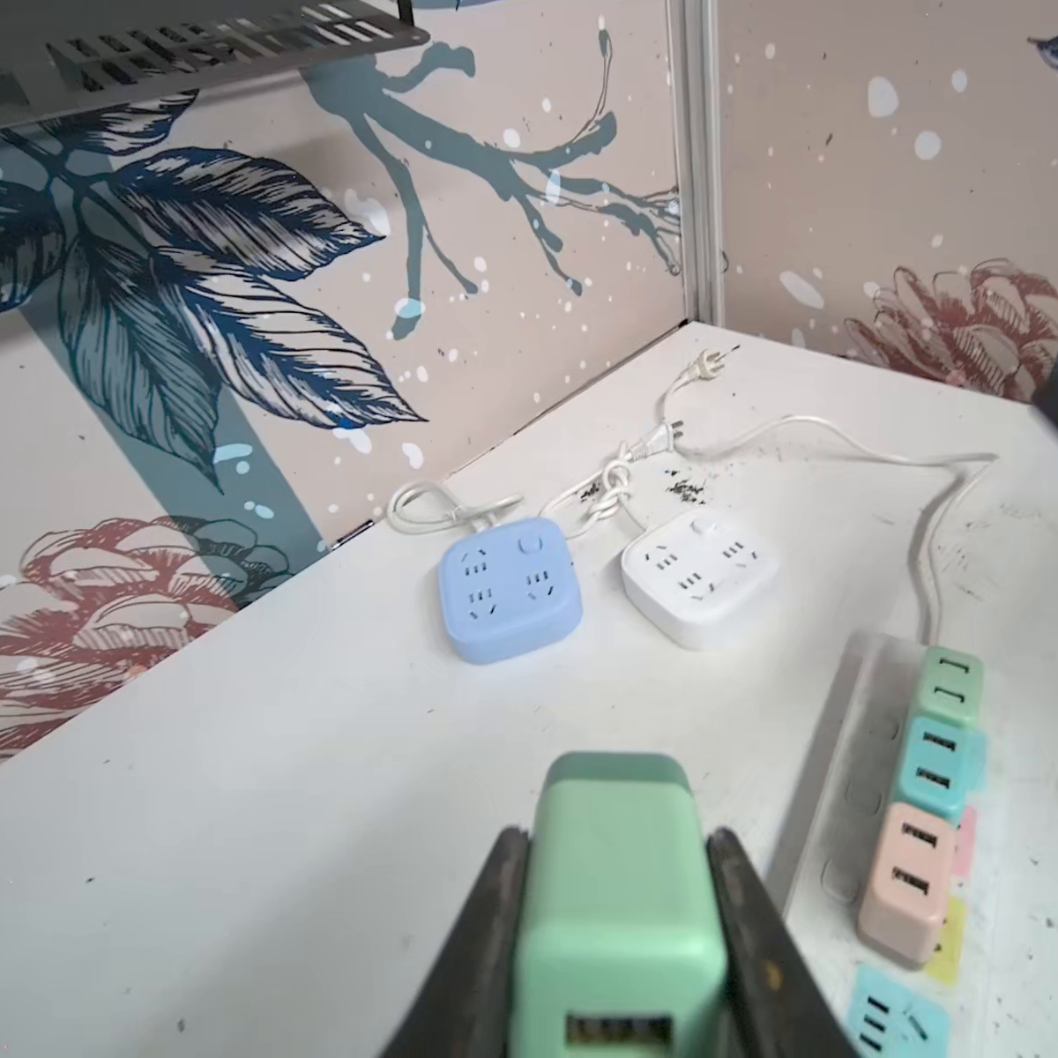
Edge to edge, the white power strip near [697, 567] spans 3.9 inches.
